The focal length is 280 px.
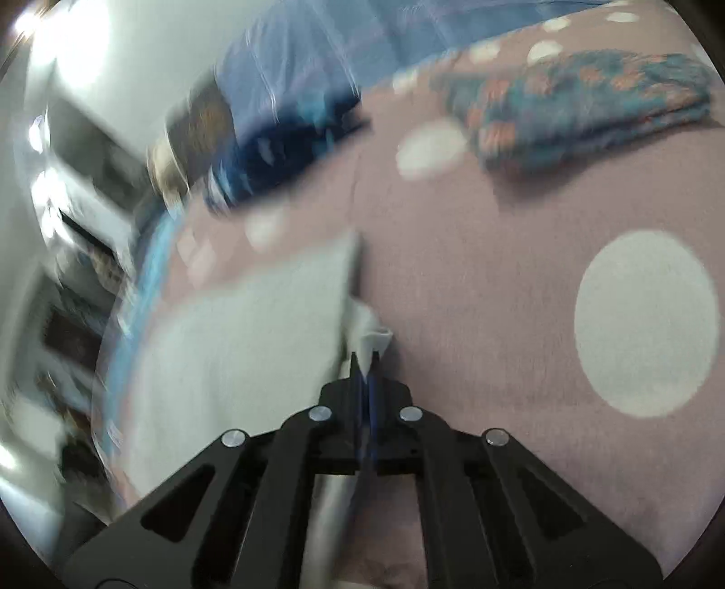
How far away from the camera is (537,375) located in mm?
84

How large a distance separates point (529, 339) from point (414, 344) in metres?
0.052

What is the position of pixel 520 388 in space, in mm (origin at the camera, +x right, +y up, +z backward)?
(58, -37, -86)

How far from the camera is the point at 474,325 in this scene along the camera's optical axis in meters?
0.110

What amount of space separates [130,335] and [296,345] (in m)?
0.788

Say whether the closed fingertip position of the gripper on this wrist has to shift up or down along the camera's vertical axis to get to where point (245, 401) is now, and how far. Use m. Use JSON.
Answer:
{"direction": "down", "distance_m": 0.043}

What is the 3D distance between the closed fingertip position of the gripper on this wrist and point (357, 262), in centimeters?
6.7

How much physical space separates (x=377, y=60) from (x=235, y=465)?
855mm

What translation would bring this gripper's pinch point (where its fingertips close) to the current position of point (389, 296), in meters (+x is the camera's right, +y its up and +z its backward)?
(0.013, 0.032, -0.016)

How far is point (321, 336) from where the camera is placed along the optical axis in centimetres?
15.5

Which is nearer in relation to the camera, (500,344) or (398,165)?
(500,344)

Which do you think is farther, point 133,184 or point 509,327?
point 133,184

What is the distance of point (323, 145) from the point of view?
314mm

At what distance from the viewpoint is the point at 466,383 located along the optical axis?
0.101 m

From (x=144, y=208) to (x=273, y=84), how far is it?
3220mm

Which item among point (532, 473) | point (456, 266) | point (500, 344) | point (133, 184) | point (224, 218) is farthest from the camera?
point (133, 184)

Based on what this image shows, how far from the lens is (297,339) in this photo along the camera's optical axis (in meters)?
0.167

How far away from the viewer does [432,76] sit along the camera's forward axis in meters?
0.439

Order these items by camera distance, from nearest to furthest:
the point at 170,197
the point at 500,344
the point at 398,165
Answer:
the point at 500,344
the point at 398,165
the point at 170,197

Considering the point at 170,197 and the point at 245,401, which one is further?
the point at 170,197

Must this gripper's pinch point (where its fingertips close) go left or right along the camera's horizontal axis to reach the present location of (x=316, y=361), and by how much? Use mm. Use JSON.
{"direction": "left", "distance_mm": 27}

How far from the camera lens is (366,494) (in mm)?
98

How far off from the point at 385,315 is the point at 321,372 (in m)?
0.045

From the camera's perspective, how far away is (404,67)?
0.559 meters

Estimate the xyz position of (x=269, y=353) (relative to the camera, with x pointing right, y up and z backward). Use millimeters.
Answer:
(-64, -45, -178)

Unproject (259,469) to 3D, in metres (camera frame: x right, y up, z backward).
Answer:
(-0.030, -0.052, -0.063)

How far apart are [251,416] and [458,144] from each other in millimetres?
234
